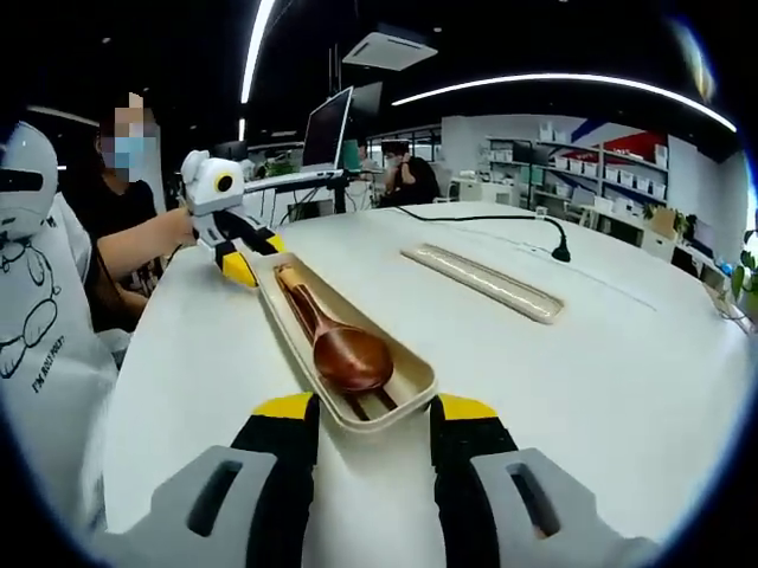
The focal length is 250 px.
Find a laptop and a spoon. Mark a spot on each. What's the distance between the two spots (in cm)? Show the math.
Laptop: at (327, 121), depth ≈ 62.4 cm
Spoon: at (351, 357), depth ≈ 11.8 cm
Offset across the image ≈ 54.0 cm
Depth offset = 62.4 - 11.8 = 50.6 cm
Straight-line distance = √(offset across the image² + depth offset²) = √(54.0² + 50.6²) = 74.0 cm
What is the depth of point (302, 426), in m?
0.075
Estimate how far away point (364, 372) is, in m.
0.114
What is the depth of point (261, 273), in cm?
25.1
